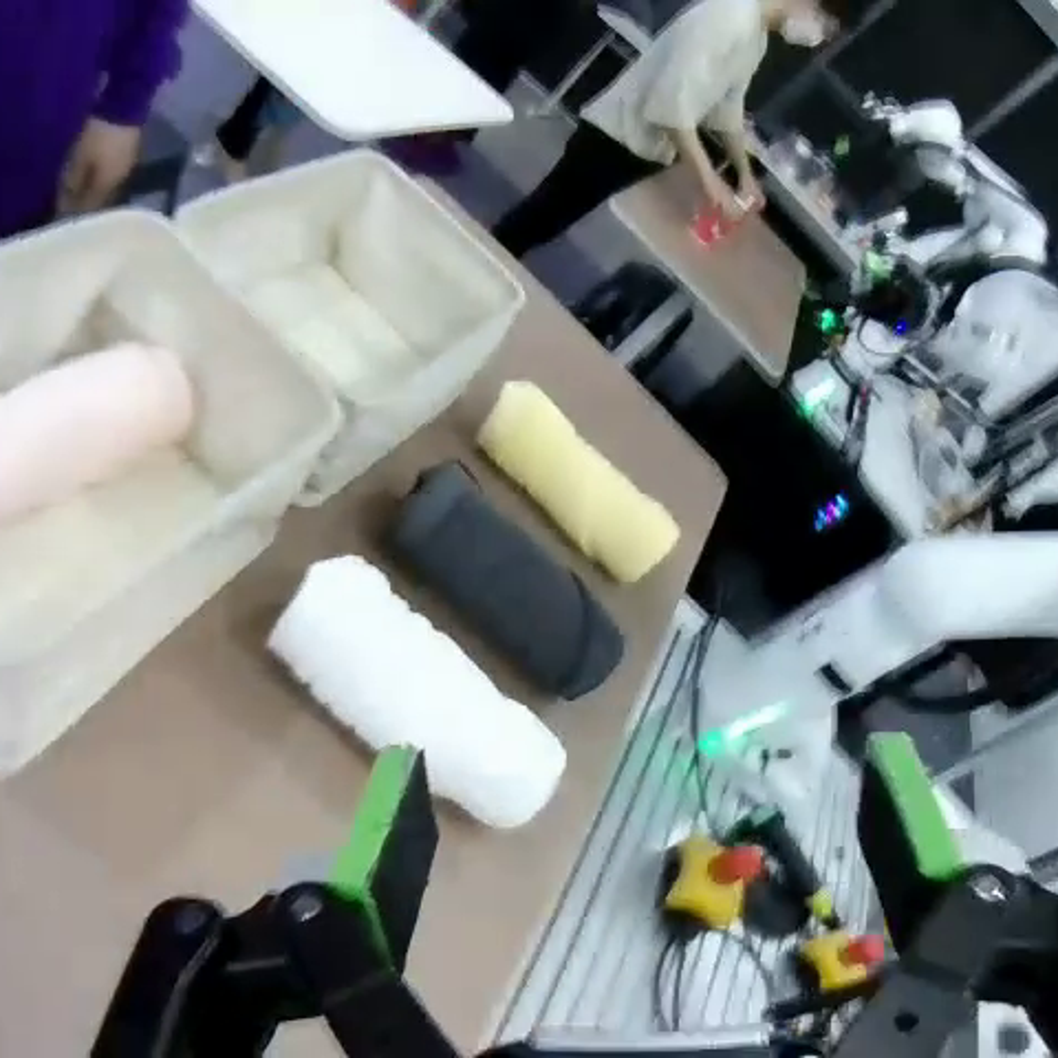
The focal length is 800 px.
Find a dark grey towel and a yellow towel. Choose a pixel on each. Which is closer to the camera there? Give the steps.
Dark grey towel: at (527, 605), depth: about 59.4 cm
Yellow towel: at (620, 527), depth: about 74.6 cm
Comparison: 59.4 < 74.6
Answer: dark grey towel
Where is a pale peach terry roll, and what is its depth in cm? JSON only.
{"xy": [76, 424], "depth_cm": 38.0}
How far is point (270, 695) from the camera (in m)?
0.47
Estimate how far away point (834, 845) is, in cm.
104.7
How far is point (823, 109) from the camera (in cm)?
350.7
